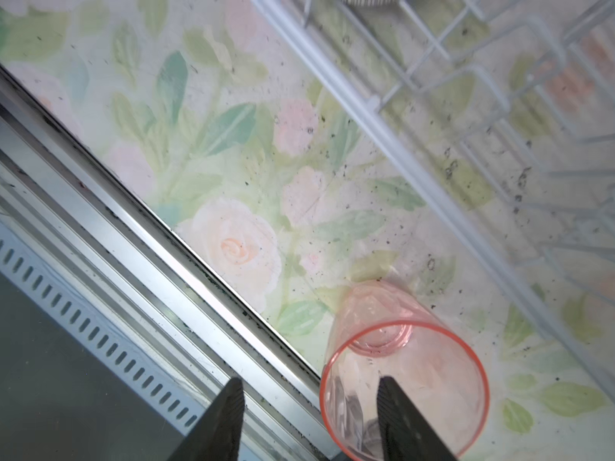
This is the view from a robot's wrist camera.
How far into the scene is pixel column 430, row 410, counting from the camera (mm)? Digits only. 220
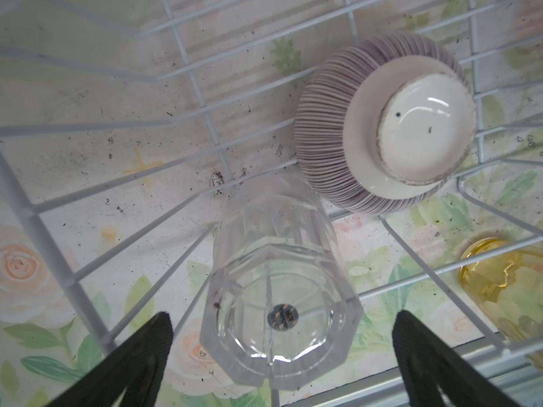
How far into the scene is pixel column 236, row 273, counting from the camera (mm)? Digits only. 87
